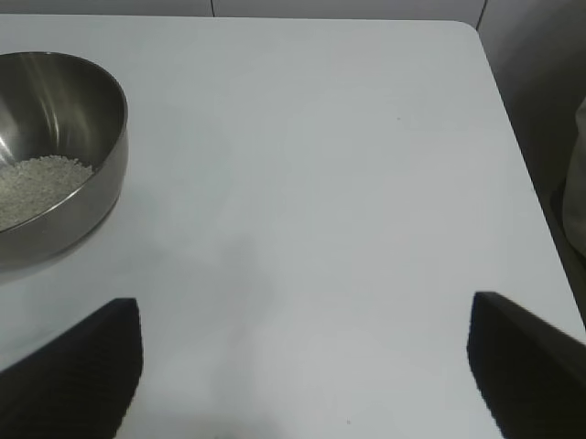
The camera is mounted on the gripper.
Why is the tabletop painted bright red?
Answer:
It isn't red; it's white.
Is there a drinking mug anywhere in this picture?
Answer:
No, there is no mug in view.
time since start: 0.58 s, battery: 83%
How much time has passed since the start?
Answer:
0.58 s
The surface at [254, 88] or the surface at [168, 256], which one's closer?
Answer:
The surface at [168, 256].
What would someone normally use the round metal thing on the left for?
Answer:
It is normally used for holding or mixing food.
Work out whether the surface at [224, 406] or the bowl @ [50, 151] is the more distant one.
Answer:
The bowl @ [50, 151].
